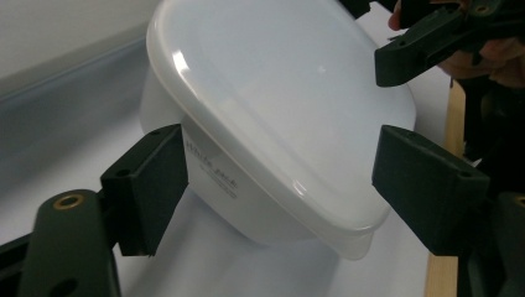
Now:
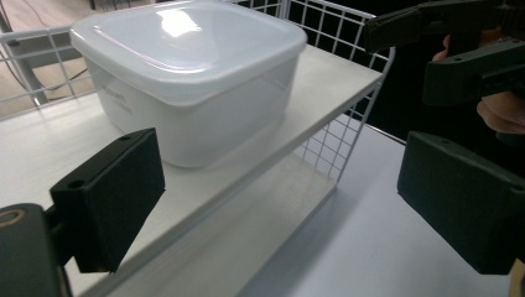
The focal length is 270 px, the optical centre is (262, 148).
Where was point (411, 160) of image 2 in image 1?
on the gripper
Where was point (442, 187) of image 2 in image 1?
on the gripper
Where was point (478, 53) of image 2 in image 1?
moved
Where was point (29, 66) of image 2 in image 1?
out of view
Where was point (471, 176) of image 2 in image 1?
on the gripper
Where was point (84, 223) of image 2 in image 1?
on the gripper
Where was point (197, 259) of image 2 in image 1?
out of view
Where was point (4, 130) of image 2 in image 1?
out of view
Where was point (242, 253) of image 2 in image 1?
[64, 11]
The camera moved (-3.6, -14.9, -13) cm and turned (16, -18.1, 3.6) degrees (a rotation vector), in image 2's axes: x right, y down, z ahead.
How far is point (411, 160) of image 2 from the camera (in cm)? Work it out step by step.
Match in image 1: it moves with the camera, so can't triangulate
Depth by eye ≈ 8.5 cm
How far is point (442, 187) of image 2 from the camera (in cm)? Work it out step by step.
Match in image 1: it moves with the camera, so can't triangulate
Depth by eye ≈ 7.4 cm
